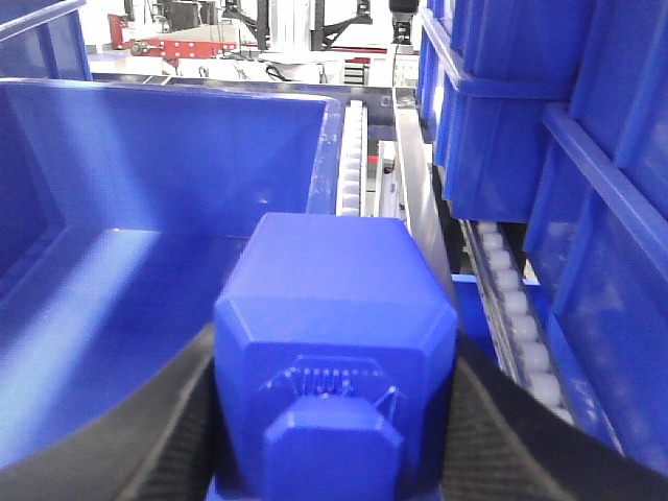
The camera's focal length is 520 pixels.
| the deep blue tub at <158, 156> depth from viewpoint | 21.7 in |
| the bright-blue block at <334, 313> depth from viewpoint | 3.5 in |
| the surface at <284, 270> depth from viewpoint | 4.1 in |
| the surface at <341, 377> depth from viewpoint | 3.3 in |
| the surface at <114, 401> depth from viewpoint | 16.1 in |
| the surface at <52, 248> depth from viewpoint | 22.6 in |
| line length the deep blue tub at <158, 156> to the bright-blue block at <334, 313> | 20.0 in |
| viewer distance to the surface at <462, 81> | 21.2 in |
